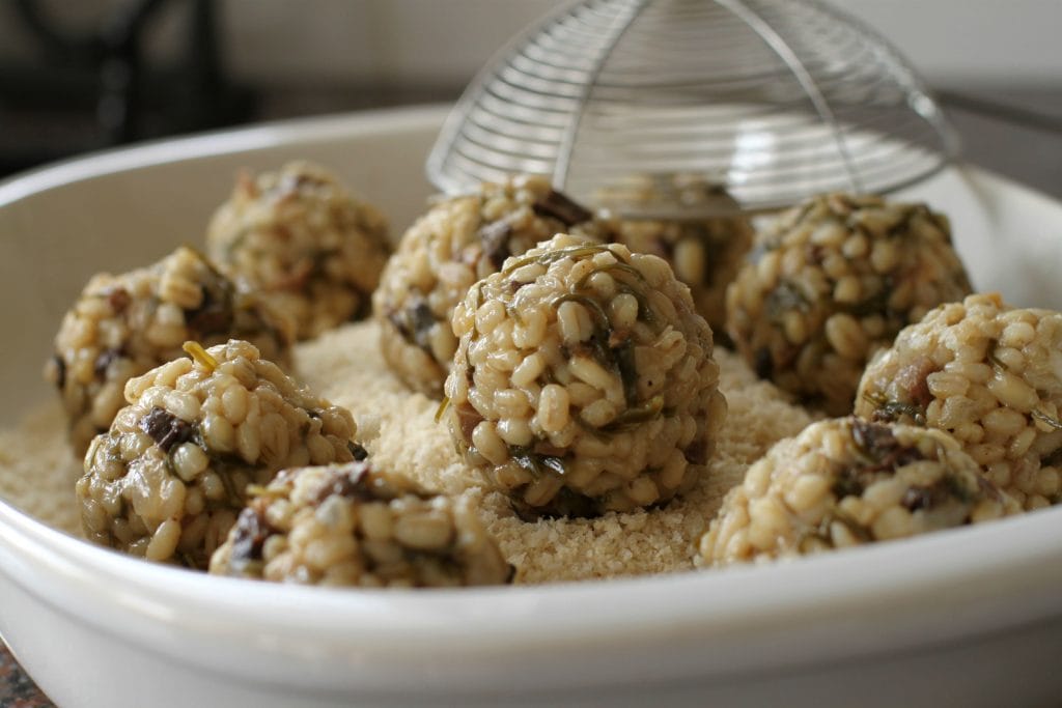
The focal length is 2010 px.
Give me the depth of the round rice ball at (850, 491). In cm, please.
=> approx. 32.7 centimeters
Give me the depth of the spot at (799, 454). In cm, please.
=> approx. 33.6 centimeters
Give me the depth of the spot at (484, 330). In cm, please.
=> approx. 37.5 centimeters
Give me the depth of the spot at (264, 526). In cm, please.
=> approx. 32.5 centimeters
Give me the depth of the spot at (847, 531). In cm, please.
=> approx. 32.2 centimeters
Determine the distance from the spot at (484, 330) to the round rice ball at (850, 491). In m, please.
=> approx. 0.082 meters
